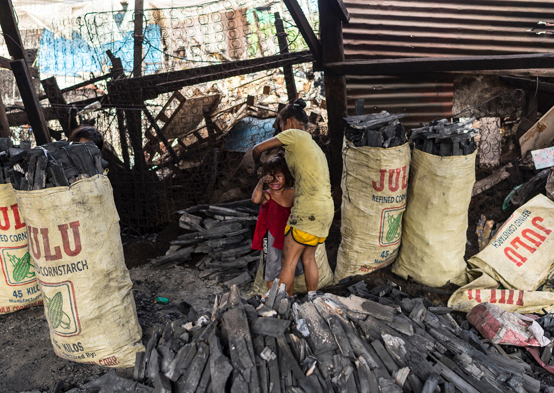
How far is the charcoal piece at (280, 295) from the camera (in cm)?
285.0
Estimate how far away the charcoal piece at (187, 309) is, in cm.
369.1
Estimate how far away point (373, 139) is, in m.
3.688
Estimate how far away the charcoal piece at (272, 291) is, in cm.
280.9
